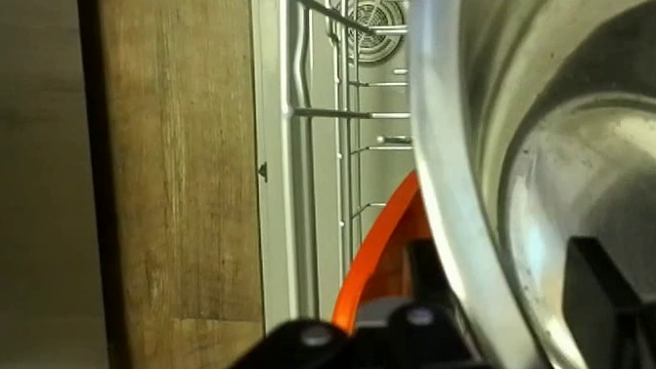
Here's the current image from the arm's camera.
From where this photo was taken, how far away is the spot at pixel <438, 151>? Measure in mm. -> Roughly 137 mm
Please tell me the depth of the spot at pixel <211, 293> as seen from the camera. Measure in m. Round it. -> Roughly 1.09 m
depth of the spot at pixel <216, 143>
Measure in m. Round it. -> Roughly 1.06 m
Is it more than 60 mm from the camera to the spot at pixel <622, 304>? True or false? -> True
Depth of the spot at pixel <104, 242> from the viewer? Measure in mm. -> Roughly 1116 mm
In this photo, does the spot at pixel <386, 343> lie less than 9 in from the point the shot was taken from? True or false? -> True
